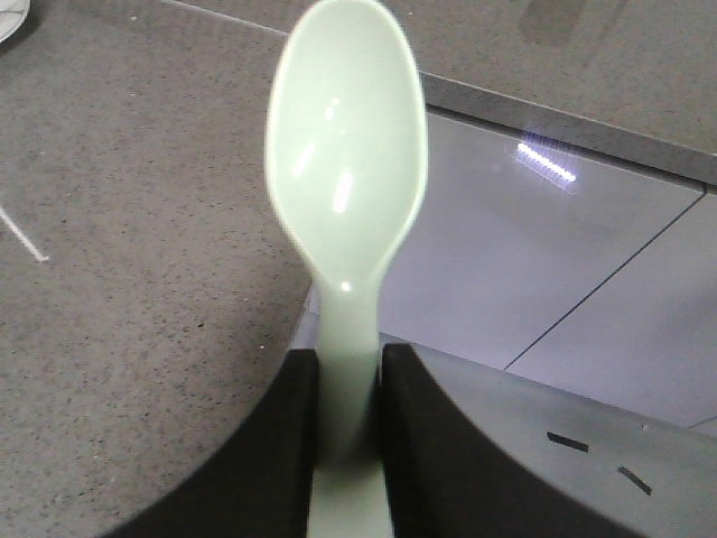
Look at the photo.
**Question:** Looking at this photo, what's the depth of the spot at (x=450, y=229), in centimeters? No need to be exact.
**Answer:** It's about 84 centimeters away.

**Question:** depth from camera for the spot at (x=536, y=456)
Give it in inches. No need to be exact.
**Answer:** Approximately 48 inches.

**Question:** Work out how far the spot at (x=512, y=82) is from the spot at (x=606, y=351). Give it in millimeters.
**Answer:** Close to 632 millimeters.

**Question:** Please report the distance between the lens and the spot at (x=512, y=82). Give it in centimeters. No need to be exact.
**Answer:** Its depth is about 62 centimeters.

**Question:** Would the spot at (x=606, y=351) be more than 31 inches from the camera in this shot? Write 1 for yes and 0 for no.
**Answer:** 1

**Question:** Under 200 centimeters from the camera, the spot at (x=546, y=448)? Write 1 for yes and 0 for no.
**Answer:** 1

